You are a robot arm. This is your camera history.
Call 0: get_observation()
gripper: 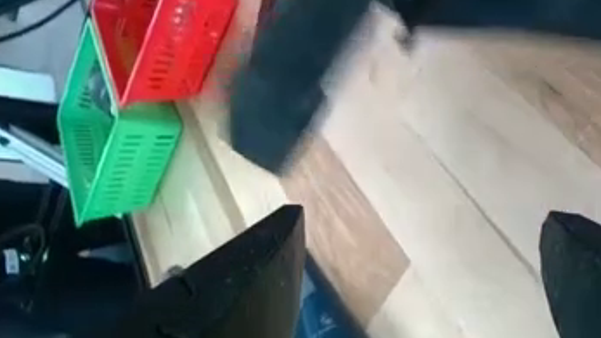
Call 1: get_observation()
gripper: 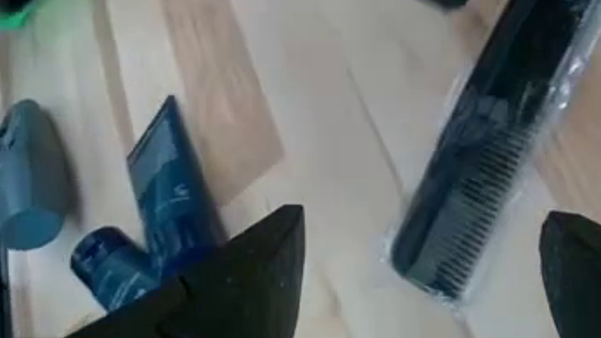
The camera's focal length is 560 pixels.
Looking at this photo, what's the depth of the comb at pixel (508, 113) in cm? 17.5 cm
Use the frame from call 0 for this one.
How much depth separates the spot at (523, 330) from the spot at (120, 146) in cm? 23.8 cm
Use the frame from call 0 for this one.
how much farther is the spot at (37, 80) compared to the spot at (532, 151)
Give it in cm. 41.7 cm
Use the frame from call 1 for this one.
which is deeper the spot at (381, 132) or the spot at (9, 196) the spot at (9, 196)
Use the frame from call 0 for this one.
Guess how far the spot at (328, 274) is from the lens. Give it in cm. 29.7 cm
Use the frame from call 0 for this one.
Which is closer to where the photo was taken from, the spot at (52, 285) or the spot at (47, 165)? the spot at (47, 165)
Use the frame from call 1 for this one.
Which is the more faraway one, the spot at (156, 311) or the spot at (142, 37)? the spot at (142, 37)
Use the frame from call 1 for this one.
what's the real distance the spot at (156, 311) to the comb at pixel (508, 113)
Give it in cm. 14.0 cm
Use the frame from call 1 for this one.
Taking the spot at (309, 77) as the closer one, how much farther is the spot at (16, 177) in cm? 8.2 cm
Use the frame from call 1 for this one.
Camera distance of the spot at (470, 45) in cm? 19.1 cm
